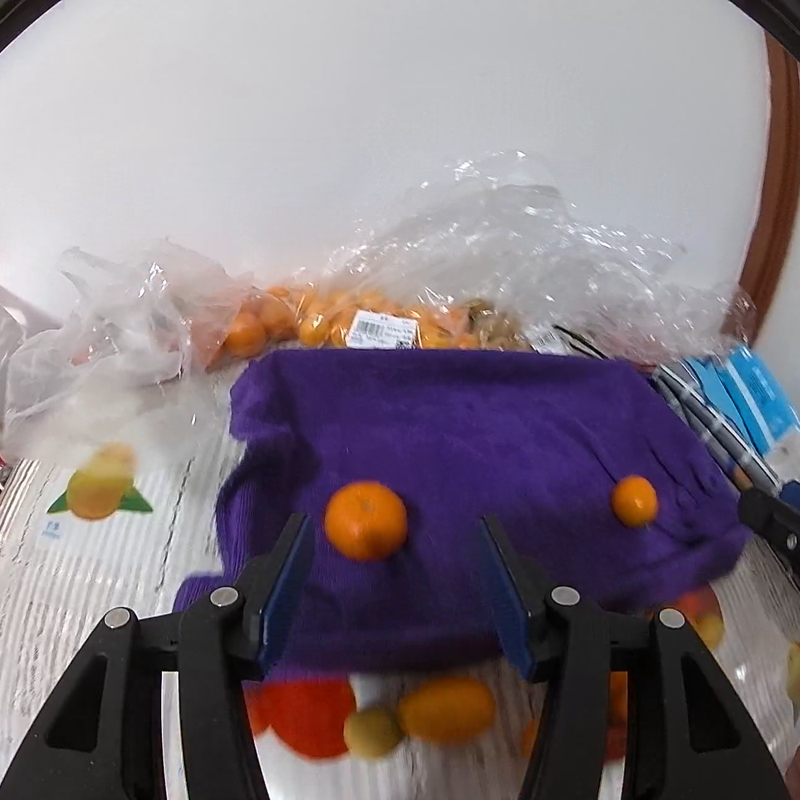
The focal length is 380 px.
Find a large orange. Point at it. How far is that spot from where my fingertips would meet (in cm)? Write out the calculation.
Where the fingertips would meet: pixel (393, 525), depth ~ 13.1 cm
Large orange: pixel (364, 515), depth ~ 17.7 cm
Forward = object depth - fingertip depth = 17.7 - 13.1 = 4.6 cm
Right of the fingertips ~ -1.4 cm
Down from the fingertips ~ 0.7 cm
Distance = sqrt(forward**2 + right**2 + down**2) = sqrt(4.6**2 + (-1.4)**2 + 0.7**2) = 4.9 cm
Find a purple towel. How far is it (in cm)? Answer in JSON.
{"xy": [531, 440], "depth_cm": 27.1}
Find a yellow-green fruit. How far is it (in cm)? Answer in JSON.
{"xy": [370, 732], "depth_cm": 11.2}
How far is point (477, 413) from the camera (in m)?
0.288
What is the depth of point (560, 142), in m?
0.306
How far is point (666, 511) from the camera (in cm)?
22.4
